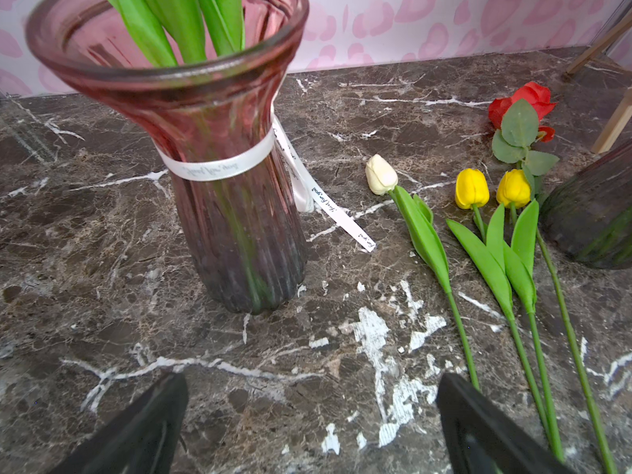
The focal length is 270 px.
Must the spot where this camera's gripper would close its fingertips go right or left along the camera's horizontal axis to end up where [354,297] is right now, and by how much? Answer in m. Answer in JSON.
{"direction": "right", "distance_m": 0.041}

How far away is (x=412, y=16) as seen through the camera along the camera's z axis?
1.563 ft

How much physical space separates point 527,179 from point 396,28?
35.2 centimetres

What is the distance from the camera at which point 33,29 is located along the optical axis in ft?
0.278

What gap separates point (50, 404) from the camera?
0.212 metres

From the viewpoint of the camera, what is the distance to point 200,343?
24.1 cm

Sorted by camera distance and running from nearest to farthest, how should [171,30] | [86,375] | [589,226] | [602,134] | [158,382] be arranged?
1. [158,382]
2. [171,30]
3. [86,375]
4. [589,226]
5. [602,134]

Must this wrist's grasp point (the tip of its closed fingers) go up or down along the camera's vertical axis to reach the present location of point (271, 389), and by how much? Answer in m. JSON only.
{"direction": "down", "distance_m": 0.072}

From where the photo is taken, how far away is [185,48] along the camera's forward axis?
0.121m

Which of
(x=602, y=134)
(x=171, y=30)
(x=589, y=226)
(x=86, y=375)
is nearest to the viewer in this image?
(x=171, y=30)

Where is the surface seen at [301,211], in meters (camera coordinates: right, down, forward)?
(-0.010, -0.017, 0.189)

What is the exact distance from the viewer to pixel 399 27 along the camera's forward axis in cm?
48.5

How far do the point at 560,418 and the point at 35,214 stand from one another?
562 mm

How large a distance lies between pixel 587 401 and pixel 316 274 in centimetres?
25.2

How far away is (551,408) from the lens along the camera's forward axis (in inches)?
8.82

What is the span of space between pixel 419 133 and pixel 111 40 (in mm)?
385

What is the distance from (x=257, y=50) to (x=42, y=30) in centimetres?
7.3

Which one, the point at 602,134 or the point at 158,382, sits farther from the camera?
the point at 602,134

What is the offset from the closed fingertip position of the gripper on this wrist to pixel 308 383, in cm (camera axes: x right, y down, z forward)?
(-0.5, 6.9, 13.4)

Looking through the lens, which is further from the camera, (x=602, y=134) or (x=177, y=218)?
(x=602, y=134)

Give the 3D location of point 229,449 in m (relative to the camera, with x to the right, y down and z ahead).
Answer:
(-0.067, 0.154, 0.205)

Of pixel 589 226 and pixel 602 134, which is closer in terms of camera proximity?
pixel 589 226

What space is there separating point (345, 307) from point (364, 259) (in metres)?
0.056

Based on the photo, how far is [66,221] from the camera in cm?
30.0

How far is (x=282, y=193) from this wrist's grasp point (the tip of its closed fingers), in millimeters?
105

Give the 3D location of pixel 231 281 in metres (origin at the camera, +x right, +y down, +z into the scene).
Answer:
(-0.064, 0.031, 0.198)

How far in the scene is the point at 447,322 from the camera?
0.261 metres
